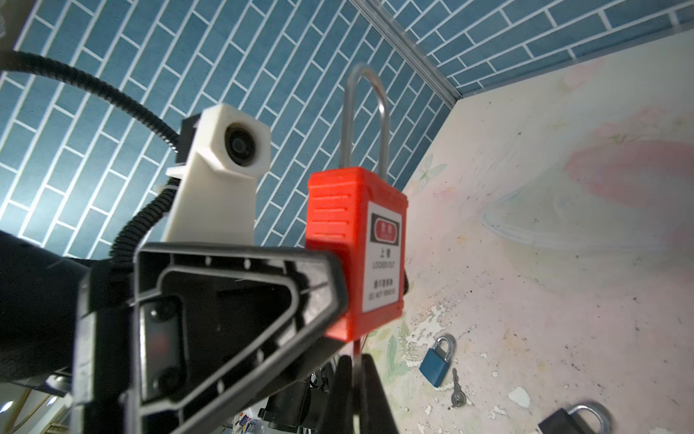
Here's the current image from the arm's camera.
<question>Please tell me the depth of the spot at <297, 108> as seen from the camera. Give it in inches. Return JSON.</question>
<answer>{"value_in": 24.8}</answer>
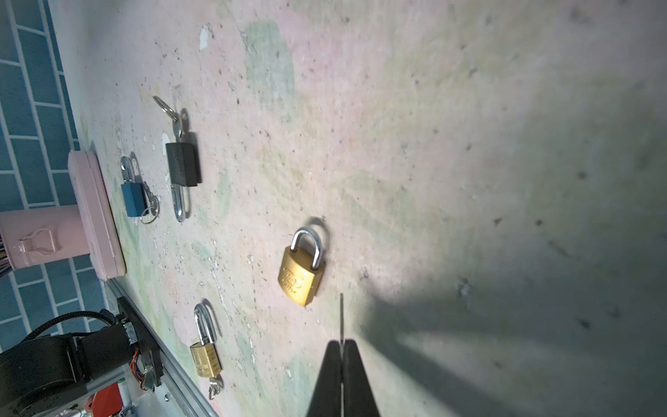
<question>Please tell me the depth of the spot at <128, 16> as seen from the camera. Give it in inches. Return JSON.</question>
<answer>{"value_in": 8.0}</answer>
